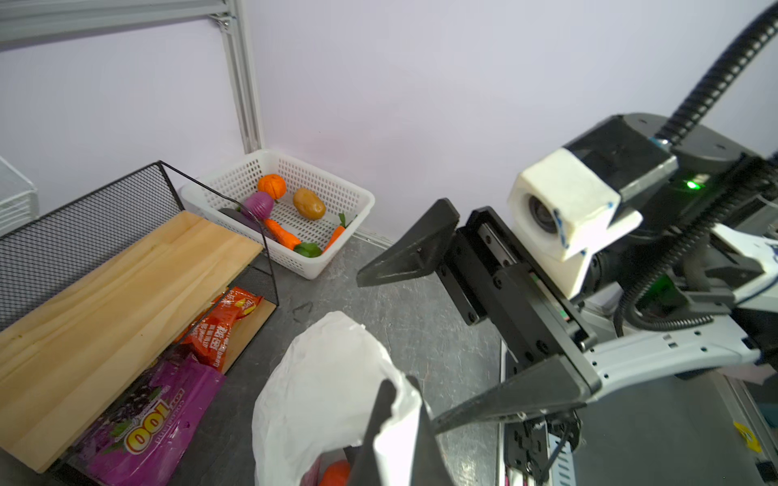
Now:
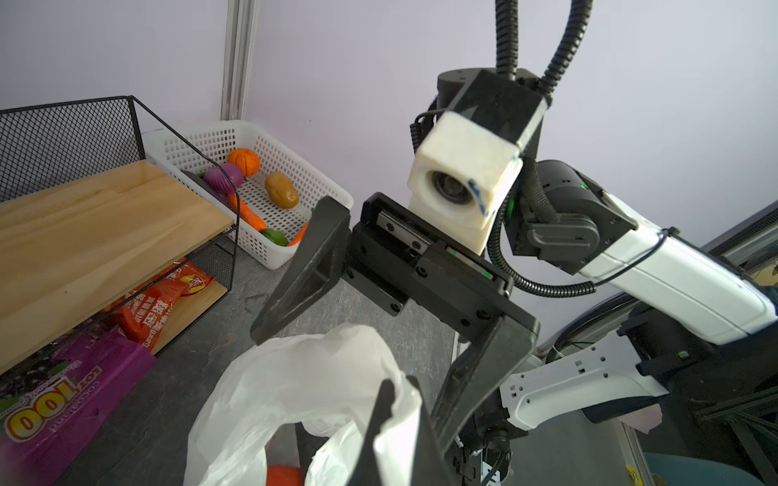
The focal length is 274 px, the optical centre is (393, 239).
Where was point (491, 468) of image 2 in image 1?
[560, 440]
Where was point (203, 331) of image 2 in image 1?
[262, 345]
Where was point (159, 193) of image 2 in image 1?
[199, 237]
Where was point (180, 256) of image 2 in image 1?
[224, 286]
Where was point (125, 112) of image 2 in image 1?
[158, 176]
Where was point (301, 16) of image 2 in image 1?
[287, 36]
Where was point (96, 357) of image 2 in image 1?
[179, 381]
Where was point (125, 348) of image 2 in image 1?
[198, 371]
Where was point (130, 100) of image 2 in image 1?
[159, 164]
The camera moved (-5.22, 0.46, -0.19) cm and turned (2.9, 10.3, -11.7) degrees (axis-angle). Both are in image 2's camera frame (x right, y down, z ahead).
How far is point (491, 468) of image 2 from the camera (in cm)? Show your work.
Same point in image 1: (560, 440)
Lens distortion: small, but non-square pixels can throw off triangulation
Estimated depth ≈ 49.4 cm
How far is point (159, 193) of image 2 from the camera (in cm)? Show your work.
Same point in image 1: (199, 237)
Lens distortion: small
With the camera's turn undone = (199, 237) rotated by (-2.9, -10.3, 11.7) degrees = (118, 200)
Shift in x = 118 − 159 = -41 px
Pixels from centre = 118 − 393 = -275 px
Depth = (focal length × move right − pixels from centre × move ahead) ÷ shift = (274 × (-5.22) − (-275) × (-0.19)) ÷ (-41) = (-1430.28 − 52.25) ÷ (-41) = -1482.53 ÷ (-41) = 36.2 cm
